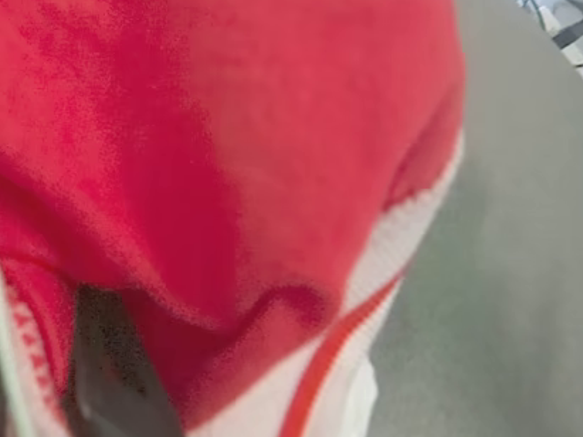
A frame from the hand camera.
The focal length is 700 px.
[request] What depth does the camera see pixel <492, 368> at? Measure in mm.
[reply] 357 millimeters or so.
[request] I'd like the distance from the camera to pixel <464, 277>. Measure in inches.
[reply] 14.6 inches or so.
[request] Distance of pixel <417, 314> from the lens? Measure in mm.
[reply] Roughly 333 millimeters from the viewpoint.
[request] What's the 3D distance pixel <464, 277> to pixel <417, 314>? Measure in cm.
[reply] Straight line: 4.8 centimeters.
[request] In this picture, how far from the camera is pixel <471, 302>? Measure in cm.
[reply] 36.5 centimeters, roughly.
